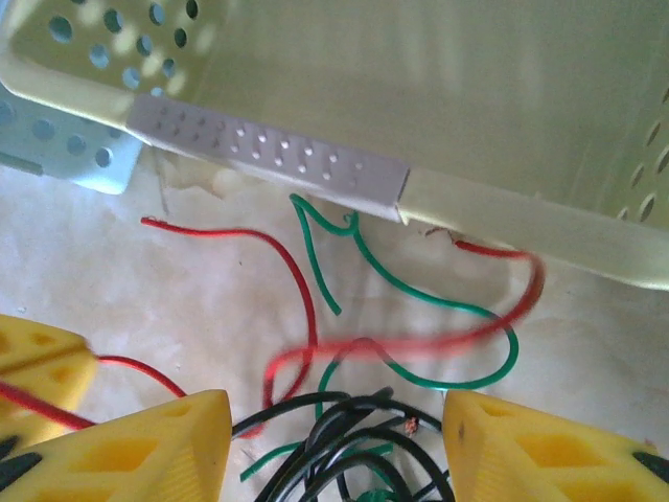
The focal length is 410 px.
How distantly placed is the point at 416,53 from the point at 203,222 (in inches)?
4.87

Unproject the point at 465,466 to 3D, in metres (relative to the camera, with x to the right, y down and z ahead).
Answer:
(0.026, 0.041, 0.080)

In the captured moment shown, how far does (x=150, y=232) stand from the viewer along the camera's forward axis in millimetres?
207

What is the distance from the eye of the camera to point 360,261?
0.175 m

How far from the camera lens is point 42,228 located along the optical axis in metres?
0.228

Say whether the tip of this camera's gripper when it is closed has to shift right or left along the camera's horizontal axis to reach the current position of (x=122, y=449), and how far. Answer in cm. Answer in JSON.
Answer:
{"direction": "left", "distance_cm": 3.7}

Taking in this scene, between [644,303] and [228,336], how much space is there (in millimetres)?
165

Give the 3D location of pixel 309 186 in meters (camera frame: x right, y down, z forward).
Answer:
(-0.006, -0.016, 0.095)

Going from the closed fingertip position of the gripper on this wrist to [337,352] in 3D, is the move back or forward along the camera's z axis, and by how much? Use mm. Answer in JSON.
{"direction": "forward", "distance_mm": 79}

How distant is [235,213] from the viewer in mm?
195

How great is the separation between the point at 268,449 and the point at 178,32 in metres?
0.191

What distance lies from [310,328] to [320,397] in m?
0.029

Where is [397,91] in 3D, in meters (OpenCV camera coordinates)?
(0.027, -0.071, 0.177)

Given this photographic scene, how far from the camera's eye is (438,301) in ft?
0.533

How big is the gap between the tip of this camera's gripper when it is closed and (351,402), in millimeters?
56

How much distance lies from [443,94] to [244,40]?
104mm

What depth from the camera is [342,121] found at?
182 mm

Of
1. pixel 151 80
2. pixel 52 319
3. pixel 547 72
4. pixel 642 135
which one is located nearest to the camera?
pixel 642 135

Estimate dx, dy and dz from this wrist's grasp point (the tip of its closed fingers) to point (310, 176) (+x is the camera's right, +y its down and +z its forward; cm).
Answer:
(-0.6, -5.3, 0.1)

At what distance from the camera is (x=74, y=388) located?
0.443 feet

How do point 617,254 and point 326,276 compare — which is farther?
point 326,276

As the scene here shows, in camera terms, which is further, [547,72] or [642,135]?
[547,72]

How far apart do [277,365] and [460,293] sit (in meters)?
0.083

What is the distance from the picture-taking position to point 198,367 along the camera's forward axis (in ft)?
0.621

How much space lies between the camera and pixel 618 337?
0.475ft

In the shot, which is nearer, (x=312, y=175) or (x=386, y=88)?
(x=312, y=175)

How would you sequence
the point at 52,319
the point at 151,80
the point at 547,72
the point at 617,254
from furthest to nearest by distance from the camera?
1. the point at 52,319
2. the point at 151,80
3. the point at 547,72
4. the point at 617,254
